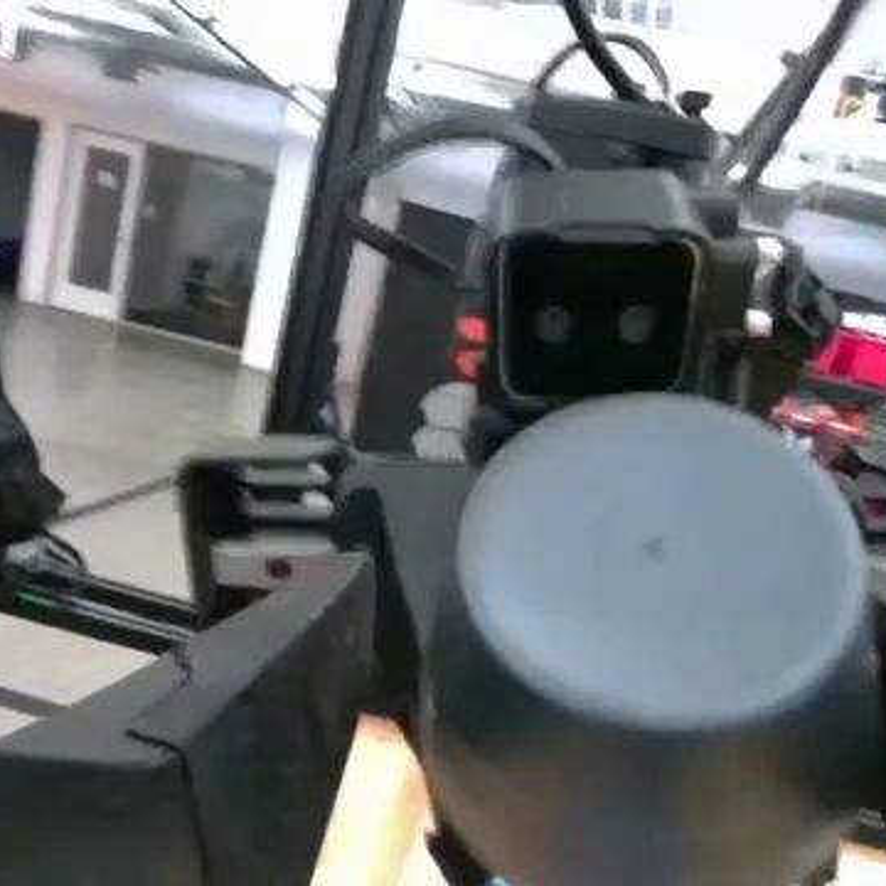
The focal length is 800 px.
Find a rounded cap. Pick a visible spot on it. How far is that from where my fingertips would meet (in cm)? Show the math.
Where the fingertips would meet: at (585, 584), depth ≈ 10.9 cm
Rounded cap: at (653, 591), depth ≈ 7.2 cm
Ahead = object depth - fingertip depth = 7.2 - 10.9 = -3.7 cm
Right of the fingertips ≈ 0.2 cm
Down from the fingertips ≈ -0.6 cm
Total distance = sqrt(ahead^2 + right^2 + down^2) = sqrt((-3.7)^2 + 0.2^2 + (-0.6)^2) = 3.8 cm
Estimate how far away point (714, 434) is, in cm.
7.9
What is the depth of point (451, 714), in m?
0.075
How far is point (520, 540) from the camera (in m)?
0.074
